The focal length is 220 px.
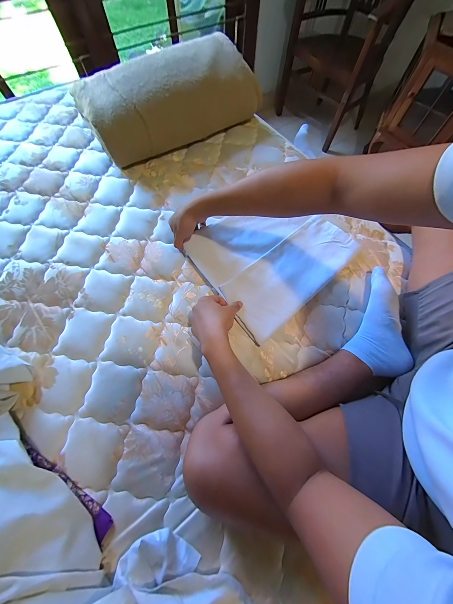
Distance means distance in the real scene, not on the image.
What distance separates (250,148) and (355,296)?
54.8 centimetres

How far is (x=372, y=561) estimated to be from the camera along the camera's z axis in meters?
0.171

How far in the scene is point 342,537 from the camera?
0.213 m

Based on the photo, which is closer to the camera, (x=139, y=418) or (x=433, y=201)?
(x=433, y=201)

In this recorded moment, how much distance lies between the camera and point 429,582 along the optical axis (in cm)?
15.3

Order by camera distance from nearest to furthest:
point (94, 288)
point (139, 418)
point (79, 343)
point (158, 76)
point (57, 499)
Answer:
point (57, 499), point (139, 418), point (79, 343), point (94, 288), point (158, 76)

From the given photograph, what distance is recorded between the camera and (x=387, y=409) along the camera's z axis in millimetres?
411

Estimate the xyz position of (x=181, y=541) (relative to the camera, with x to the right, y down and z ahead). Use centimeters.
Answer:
(-7.1, 37.6, 35.2)

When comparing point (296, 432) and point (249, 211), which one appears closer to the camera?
point (296, 432)

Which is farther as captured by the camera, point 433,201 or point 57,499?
point 57,499

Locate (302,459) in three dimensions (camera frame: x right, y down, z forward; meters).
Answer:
(0.097, 0.201, 0.287)

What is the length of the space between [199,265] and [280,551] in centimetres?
53.2

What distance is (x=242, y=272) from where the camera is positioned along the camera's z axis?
0.520 metres

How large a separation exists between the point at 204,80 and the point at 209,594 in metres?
1.066

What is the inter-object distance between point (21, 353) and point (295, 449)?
1.802ft

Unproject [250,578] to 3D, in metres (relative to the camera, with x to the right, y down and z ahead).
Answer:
(0.037, 0.423, 0.343)

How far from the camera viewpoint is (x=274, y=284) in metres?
0.520

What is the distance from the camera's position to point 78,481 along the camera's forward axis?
15.10 inches

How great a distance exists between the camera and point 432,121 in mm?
1105

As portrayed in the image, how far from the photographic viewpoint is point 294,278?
0.530m

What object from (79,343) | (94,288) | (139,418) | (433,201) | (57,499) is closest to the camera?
(433,201)

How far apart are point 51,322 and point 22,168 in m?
0.513

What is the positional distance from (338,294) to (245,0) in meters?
1.815
